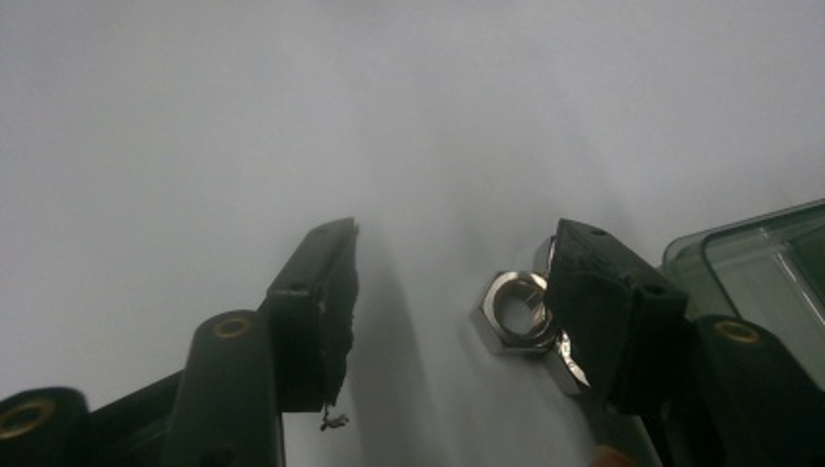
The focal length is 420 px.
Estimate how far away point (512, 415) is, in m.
0.11
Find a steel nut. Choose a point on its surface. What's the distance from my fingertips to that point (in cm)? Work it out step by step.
Where the fingertips would meet: at (445, 257), depth ≈ 11.2 cm
Steel nut: at (514, 296), depth ≈ 12.3 cm
Ahead = object depth − fingertip depth = 12.3 − 11.2 = 1.1 cm
Right of the fingertips ≈ 2.1 cm
Down from the fingertips ≈ 1.2 cm
Total distance = √(ahead² + right² + down²) = √(1.1² + 2.1² + 1.2²) = 2.7 cm
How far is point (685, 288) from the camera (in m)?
0.08
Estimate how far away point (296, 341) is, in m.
0.07
